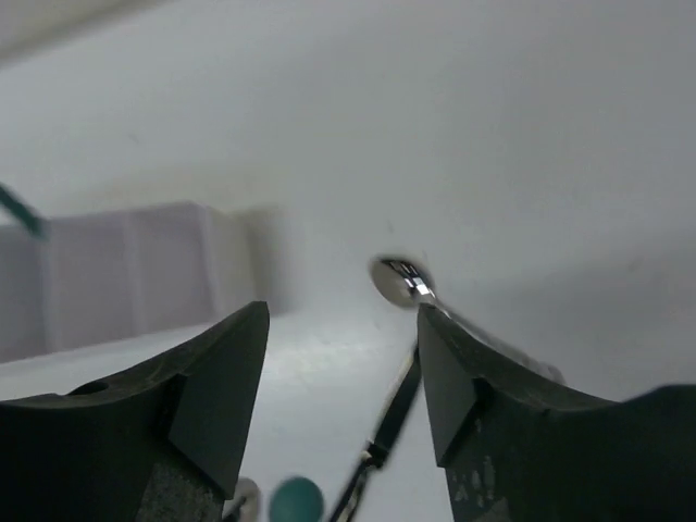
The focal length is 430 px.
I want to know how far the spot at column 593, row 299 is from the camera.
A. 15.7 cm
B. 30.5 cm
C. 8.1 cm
B
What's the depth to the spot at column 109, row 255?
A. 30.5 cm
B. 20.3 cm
A
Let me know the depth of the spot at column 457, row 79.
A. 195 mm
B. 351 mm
B
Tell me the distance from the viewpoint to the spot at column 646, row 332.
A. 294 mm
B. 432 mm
A
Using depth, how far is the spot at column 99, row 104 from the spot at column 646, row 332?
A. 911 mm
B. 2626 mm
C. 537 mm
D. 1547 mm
C
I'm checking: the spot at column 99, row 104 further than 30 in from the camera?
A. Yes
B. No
B
